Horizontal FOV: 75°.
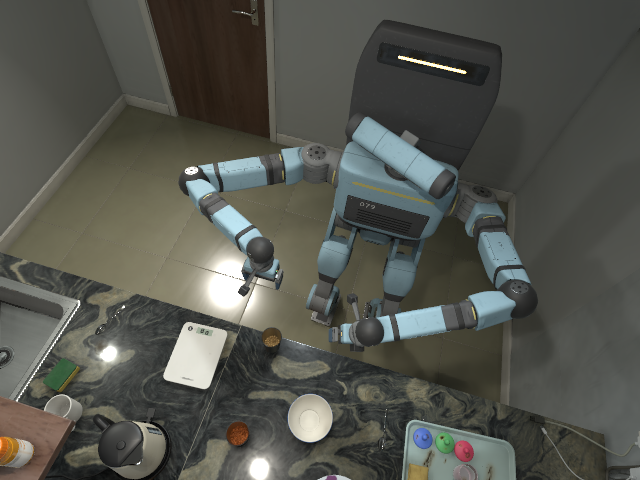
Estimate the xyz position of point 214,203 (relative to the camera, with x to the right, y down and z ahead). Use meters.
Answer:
(-0.320, -0.111, 1.263)

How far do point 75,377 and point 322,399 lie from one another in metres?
0.863

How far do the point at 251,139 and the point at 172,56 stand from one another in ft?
2.604

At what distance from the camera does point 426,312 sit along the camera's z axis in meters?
1.064

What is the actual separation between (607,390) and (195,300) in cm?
209.0

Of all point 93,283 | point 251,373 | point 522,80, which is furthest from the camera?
point 522,80

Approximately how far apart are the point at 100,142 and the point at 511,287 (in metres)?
3.144

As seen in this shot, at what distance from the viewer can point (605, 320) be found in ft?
5.371

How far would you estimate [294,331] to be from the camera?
248.5 cm

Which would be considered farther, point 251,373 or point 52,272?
point 52,272

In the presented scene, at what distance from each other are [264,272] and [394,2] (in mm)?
1772

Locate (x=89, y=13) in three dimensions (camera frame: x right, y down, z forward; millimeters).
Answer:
(-1543, -1517, 2785)

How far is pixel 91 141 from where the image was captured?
311.9 centimetres

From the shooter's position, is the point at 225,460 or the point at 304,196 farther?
the point at 304,196

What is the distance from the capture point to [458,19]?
2.193 m

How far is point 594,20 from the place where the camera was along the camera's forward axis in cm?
202.5

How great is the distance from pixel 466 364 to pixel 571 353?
727 millimetres

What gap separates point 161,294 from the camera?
255.1cm

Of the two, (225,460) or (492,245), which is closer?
(492,245)

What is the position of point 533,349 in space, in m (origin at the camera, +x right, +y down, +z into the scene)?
(1.102, 0.565, 2.147)

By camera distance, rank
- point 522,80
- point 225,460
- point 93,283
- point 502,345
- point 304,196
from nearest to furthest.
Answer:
point 225,460 → point 93,283 → point 522,80 → point 502,345 → point 304,196

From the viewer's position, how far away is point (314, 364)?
1530 mm

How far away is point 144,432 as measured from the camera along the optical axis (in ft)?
3.928
